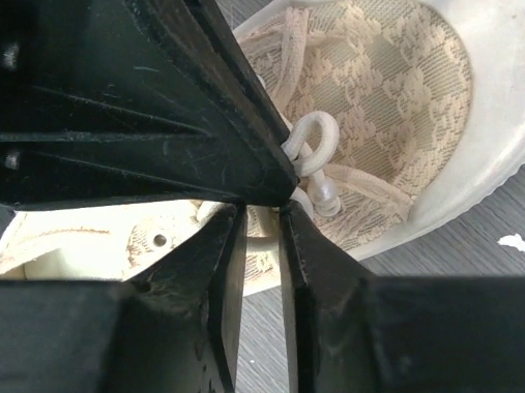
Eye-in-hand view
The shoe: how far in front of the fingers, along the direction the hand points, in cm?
2.2 cm
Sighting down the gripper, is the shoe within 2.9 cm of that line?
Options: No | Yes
No
